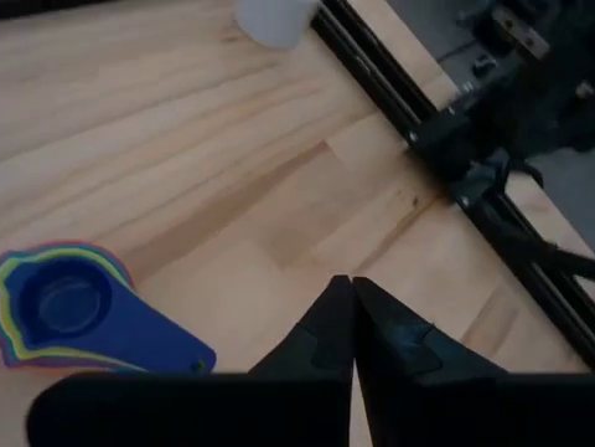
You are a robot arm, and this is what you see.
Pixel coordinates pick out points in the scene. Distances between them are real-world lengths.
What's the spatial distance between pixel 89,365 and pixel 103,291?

1.8 inches

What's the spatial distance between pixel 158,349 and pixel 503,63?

12.9 inches

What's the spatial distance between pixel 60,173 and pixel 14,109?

2.7 inches

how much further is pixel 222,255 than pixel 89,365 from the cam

5.0 inches

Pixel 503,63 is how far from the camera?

12.0 inches

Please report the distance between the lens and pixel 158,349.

10.3 inches

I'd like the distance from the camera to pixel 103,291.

10.4 inches

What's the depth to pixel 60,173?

13.7 inches

